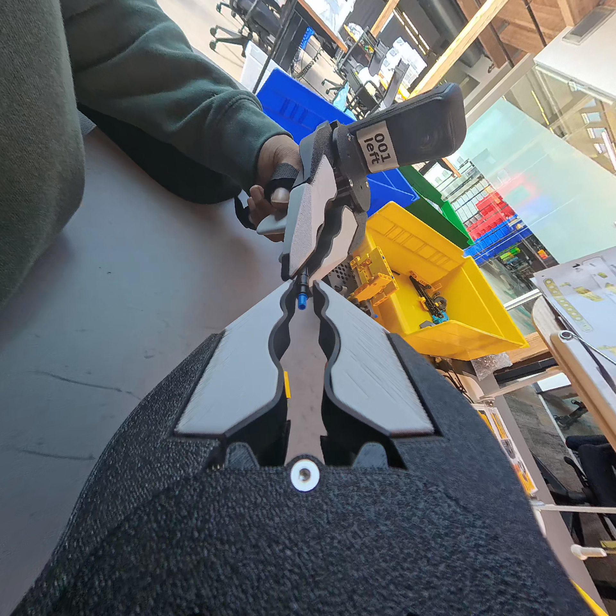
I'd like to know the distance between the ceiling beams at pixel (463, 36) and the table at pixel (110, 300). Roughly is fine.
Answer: approximately 6235 mm
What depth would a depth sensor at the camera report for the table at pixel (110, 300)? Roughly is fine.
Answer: approximately 186 mm
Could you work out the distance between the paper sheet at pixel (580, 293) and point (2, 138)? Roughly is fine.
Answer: approximately 534 mm
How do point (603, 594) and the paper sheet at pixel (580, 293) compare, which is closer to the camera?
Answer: the paper sheet at pixel (580, 293)
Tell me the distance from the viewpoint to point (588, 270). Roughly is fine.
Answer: approximately 333 mm
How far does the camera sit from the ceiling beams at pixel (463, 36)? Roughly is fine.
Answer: approximately 4013 mm
